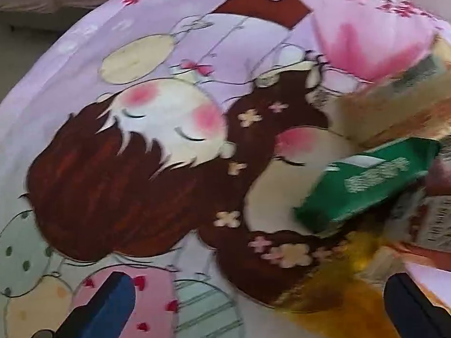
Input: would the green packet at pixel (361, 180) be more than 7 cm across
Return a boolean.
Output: False
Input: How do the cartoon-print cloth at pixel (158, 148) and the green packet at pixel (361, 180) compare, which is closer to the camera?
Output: The green packet.
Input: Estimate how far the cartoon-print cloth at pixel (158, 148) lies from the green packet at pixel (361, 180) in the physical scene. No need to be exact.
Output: Approx. 5 in.
